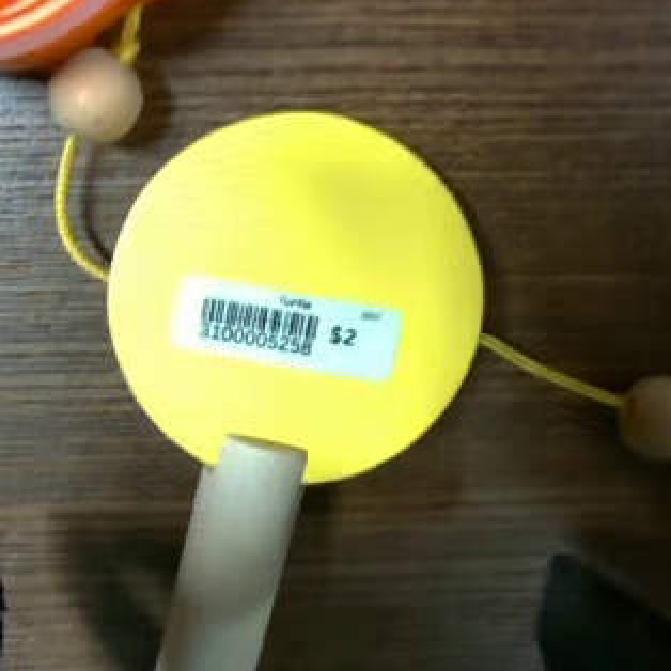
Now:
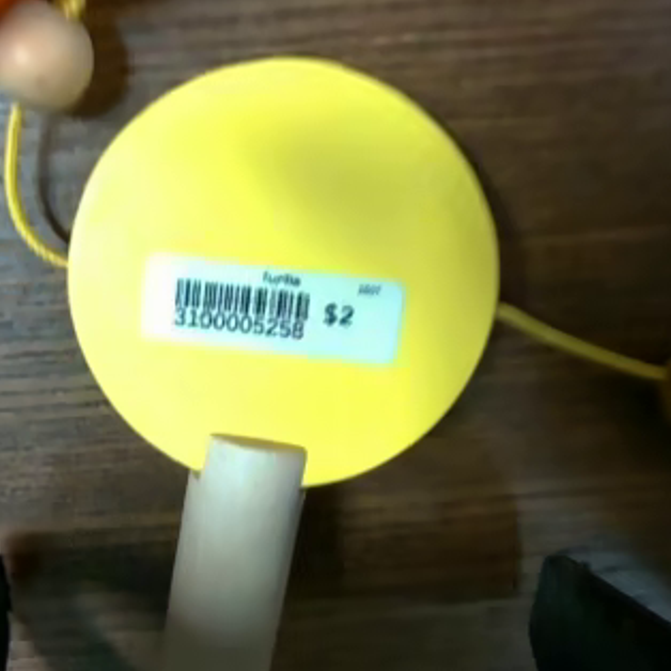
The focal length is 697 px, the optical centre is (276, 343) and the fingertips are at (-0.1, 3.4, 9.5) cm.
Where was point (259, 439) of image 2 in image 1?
[267, 440]
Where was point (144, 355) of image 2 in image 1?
[171, 363]
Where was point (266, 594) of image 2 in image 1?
[265, 576]
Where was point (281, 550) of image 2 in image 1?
[280, 538]
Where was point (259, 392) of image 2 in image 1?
[270, 399]
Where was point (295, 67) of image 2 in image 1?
[318, 118]
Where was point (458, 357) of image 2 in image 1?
[445, 378]
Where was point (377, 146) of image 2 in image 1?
[384, 189]
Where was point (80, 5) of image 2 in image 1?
[133, 54]
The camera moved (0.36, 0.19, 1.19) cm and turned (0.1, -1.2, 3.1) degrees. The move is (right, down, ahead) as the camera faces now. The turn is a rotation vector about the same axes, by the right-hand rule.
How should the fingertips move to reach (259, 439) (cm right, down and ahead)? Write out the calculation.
In image 1: (267, 440)
Lens distortion: small
Corrected for the turn = (267, 440) rotated by (-0.1, 1.2, -3.1) degrees = (287, 441)
Parallax in x = 287 − 259 = 28 px
Pixels from centre = 287 − 276 = 11 px
Depth = (focal length × move right − pixels from centre × move ahead) / parallax = (697 × 0.36 − 11 × 1.19) / 28 = (250.92 − 13.09) / 28 = 237.83 / 28 = 8.5 cm
Right of the camera = (x − centre x) × depth / focal length = (259 − 276) × 8.5 / 697 = -0.2 cm
Down from the camera = (y − centre y) × depth / focal length = (439 − 343) × 8.5 / 697 = 1.2 cm
From the fingertips = (right, down, depth) − fingertips = (-0.2, 1.2, 8.5) − (-0.1, 3.4, 9.5) = (-0.1, -2.2, -1.0) cm
Is that point where the fingertips would close? no
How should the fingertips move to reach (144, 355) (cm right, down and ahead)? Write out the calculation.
In image 1: (171, 363)
Lens distortion: small
Corrected for the turn = (171, 363) rotated by (-0.1, 1.2, -3.1) degrees = (187, 369)
Parallax in x = 187 − 144 = 43 px
Pixels from centre = 187 − 276 = -89 px
Depth = (focal length × move right − pixels from centre × move ahead) / parallax = (697 × 0.36 − (-89) × 1.19) / 43 = (250.92 − (-105.91)) / 43 = 356.83 / 43 = 8.3 cm
Right of the camera = (x − centre x) × depth / focal length = (144 − 276) × 8.3 / 697 = -1.6 cm
Down from the camera = (y − centre y) × depth / focal length = (355 − 343) × 8.3 / 697 = 0.1 cm
From the fingertips = (right, down, depth) − fingertips = (-1.6, 0.1, 8.3) − (-0.1, 3.4, 9.5) = (-1.5, -3.3, -1.2) cm
Is that point where the fingertips would close? no
